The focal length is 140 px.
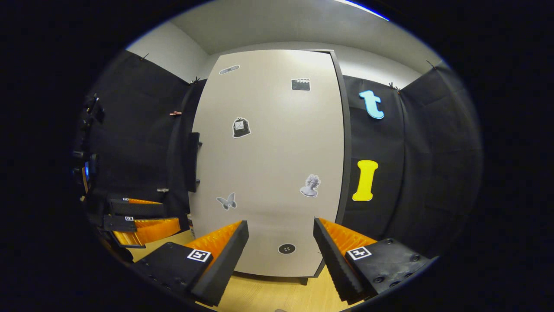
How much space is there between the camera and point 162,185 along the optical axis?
72.4cm

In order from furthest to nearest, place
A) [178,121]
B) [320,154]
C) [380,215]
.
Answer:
[178,121]
[380,215]
[320,154]

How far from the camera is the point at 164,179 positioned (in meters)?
0.743

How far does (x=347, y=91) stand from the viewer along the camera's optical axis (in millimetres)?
794

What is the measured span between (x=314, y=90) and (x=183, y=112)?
3.498ft

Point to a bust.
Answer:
[310,186]

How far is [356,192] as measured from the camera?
2.497 ft

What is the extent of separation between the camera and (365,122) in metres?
0.768

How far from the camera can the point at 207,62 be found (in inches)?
40.37

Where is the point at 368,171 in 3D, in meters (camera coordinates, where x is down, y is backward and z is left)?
(0.091, -0.755, -0.583)

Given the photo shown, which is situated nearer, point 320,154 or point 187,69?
point 320,154

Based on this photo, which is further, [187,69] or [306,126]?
[187,69]

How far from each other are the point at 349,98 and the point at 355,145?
0.386 metres

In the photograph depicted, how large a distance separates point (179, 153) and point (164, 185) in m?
0.290

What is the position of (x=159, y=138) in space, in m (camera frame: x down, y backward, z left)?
(-0.176, -0.731, 0.862)

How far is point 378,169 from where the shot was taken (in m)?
0.740

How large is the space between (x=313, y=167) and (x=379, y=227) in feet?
3.228

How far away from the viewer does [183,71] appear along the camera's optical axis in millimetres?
902
